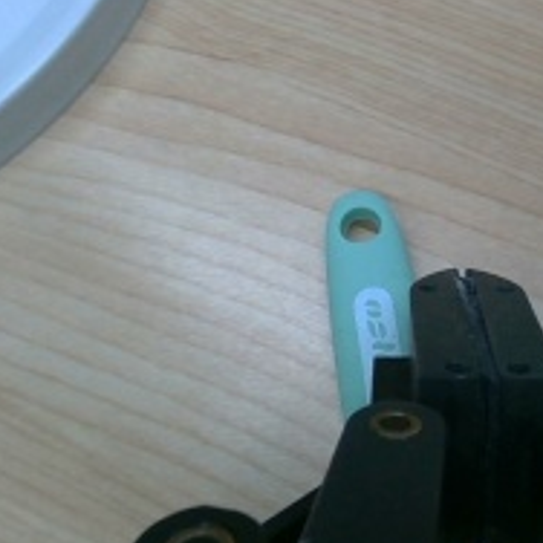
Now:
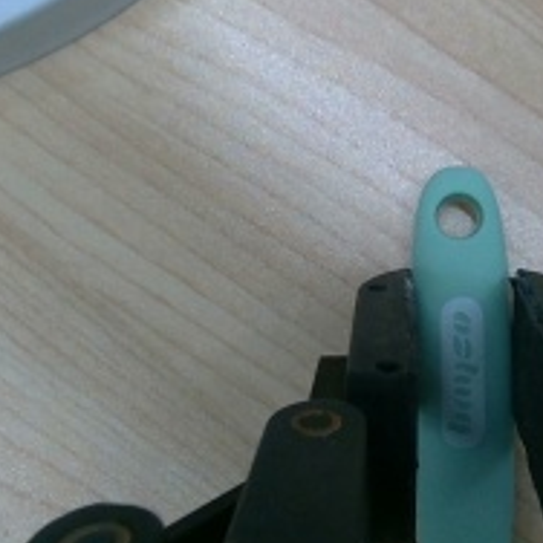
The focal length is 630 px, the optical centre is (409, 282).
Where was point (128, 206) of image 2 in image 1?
[20, 305]
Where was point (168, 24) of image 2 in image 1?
[51, 160]
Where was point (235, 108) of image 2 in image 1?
[109, 208]
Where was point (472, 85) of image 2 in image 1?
[302, 149]
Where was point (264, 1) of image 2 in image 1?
[127, 127]
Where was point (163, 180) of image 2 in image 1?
[50, 277]
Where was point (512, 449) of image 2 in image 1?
hidden
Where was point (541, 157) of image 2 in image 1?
[370, 188]
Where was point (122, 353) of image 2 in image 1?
[16, 436]
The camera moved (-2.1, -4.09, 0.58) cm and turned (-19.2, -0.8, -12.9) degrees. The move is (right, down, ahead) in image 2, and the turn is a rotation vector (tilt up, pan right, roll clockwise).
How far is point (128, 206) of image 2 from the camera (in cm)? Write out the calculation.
Match in image 1: (20, 305)
Lens distortion: small
With the camera's turn undone = (20, 305) rotated by (19.2, 0.8, 12.9) degrees = (35, -4)
Disparity in y = -4 − 206 = -210 px
Pixels from centre = -4 − 282 = -286 px
Depth = (focal length × move down − pixels from centre × move ahead) ÷ disparity = (630 × (-4.09) − (-286) × 0.58) ÷ (-210) = (-2576.7 − (-165.88)) ÷ (-210) = -2410.82 ÷ (-210) = 11.5 cm
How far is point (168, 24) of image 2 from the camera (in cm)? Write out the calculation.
Match in image 1: (51, 160)
Lens distortion: small
With the camera's turn undone = (51, 160) rotated by (19.2, 0.8, 12.9) degrees = (74, -174)
Disparity in y = -174 − 24 = -198 px
Pixels from centre = -174 − 282 = -456 px
Depth = (focal length × move down − pixels from centre × move ahead) ÷ disparity = (630 × (-4.09) − (-456) × 0.58) ÷ (-198) = (-2576.7 − (-264.48)) ÷ (-198) = -2312.22 ÷ (-198) = 11.7 cm
